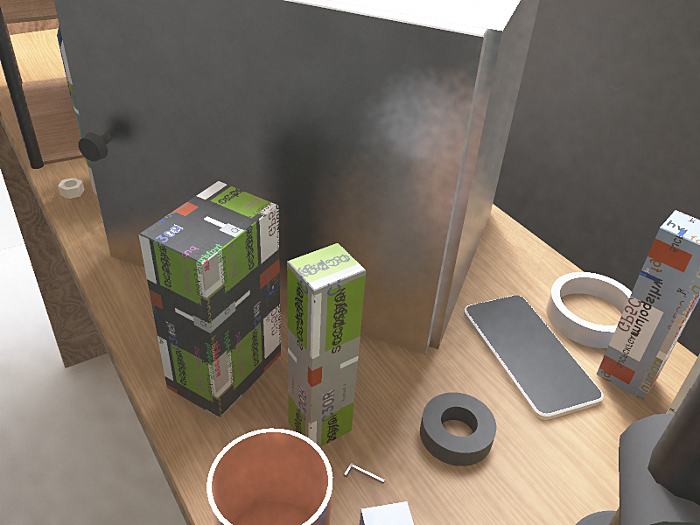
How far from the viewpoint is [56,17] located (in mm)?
792

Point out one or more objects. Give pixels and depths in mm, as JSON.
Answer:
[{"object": "box", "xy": [215, 294], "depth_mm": 503}, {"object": "nut", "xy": [71, 188], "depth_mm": 828}]

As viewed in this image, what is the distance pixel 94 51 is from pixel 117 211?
17.6 cm

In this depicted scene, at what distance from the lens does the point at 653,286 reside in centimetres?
56.6

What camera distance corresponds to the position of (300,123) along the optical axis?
55.0 centimetres

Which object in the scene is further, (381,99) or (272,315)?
(272,315)

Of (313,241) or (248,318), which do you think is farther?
(313,241)

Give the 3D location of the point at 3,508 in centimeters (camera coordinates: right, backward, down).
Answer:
(-75.1, -143.3, 53.5)

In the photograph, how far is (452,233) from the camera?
0.58m

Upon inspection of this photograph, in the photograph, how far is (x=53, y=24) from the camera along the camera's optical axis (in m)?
1.26

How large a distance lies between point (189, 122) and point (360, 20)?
0.641ft

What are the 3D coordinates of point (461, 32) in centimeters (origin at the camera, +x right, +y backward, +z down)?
(7.7, -45.9, -16.0)

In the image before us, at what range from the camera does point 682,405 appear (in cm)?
37.0

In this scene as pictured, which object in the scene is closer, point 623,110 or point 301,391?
point 301,391

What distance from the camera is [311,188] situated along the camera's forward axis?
1.921ft

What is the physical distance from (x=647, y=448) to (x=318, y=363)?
0.750 ft

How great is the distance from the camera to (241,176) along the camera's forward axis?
1.990ft

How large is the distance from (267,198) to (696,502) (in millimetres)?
412
